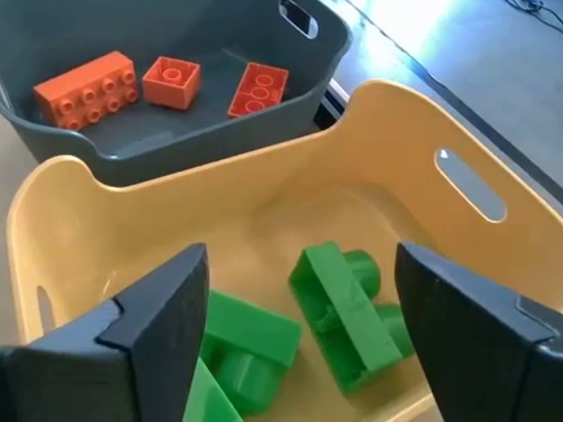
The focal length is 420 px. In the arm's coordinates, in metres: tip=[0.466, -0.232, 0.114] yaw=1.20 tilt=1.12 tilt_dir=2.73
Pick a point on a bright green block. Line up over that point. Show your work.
Bright green block: pixel (251, 336)
Going straight down, the gripper lands at: (269, 384)
Offset right in the image ≈ -0.008 m
Offset up in the image ≈ 0.016 m
Image right, in the arm's axes = (cos(yaw), sin(yaw)) = (cos(1.20), sin(1.20)) = (0.362, 0.932)
Image up, in the arm's axes = (-sin(yaw), cos(yaw)) = (-0.932, 0.362)
Move = offset right * image right + offset up * image up = -0.008 * (0.362, 0.932) + 0.016 * (-0.932, 0.362) = (-0.018, -0.002) m
New position = tip + move = (0.466, -0.232) + (-0.018, -0.002) = (0.448, -0.234) m
Length of the move = sqrt((-0.018)^2 + (-0.002)^2) = 0.018 m
Lined up already (within 0.02 m)? 0.018 < 0.02, so yes
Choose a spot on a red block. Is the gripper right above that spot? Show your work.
Red block: pixel (260, 91)
Going straight down, the gripper lands at: (269, 384)
Offset right in the image ≈ -0.008 m
Offset up in the image ≈ 0.197 m
Image right, in the arm's axes = (cos(yaw), sin(yaw)) = (cos(1.20), sin(1.20)) = (0.362, 0.932)
Image up, in the arm's axes = (-sin(yaw), cos(yaw)) = (-0.932, 0.362)
Move = offset right * image right + offset up * image up = -0.008 * (0.362, 0.932) + 0.197 * (-0.932, 0.362) = (-0.187, 0.064) m
New position = tip + move = (0.466, -0.232) + (-0.187, 0.064) = (0.279, -0.168) m
Length of the move = sqrt((-0.187)^2 + 0.064^2) = 0.198 m
Lined up (within 0.02 m)? 0.198 >= 0.02, so no
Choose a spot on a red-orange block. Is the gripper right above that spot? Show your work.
Red-orange block: pixel (83, 95)
Going straight down, the gripper lands at: (269, 384)
Offset right in the image ≈ -0.124 m
Offset up in the image ≈ 0.169 m
Image right, in the arm's axes = (cos(yaw), sin(yaw)) = (cos(1.20), sin(1.20)) = (0.362, 0.932)
Image up, in the arm's axes = (-sin(yaw), cos(yaw)) = (-0.932, 0.362)
Move = offset right * image right + offset up * image up = -0.124 * (0.362, 0.932) + 0.169 * (-0.932, 0.362) = (-0.202, -0.054) m
New position = tip + move = (0.466, -0.232) + (-0.202, -0.054) = (0.264, -0.286) m
Length of the move = sqrt((-0.202)^2 + (-0.054)^2) = 0.209 m
Lined up (within 0.02 m)? 0.209 >= 0.02, so no
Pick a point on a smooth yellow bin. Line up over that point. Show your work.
Smooth yellow bin: pixel (350, 186)
Going straight down, the gripper lands at: (269, 384)
Offset right in the image ≈ 0.052 m
Offset up in the image ≈ 0.123 m
Image right, in the arm's axes = (cos(yaw), sin(yaw)) = (cos(1.20), sin(1.20)) = (0.362, 0.932)
Image up, in the arm's axes = (-sin(yaw), cos(yaw)) = (-0.932, 0.362)
Move = offset right * image right + offset up * image up = 0.052 * (0.362, 0.932) + 0.123 * (-0.932, 0.362) = (-0.096, 0.093) m
New position = tip + move = (0.466, -0.232) + (-0.096, 0.093) = (0.370, -0.139) m
Length of the move = sqrt((-0.096)^2 + 0.093^2) = 0.134 m
Lined up already (within 0.02 m)? 0.134 >= 0.02, so no
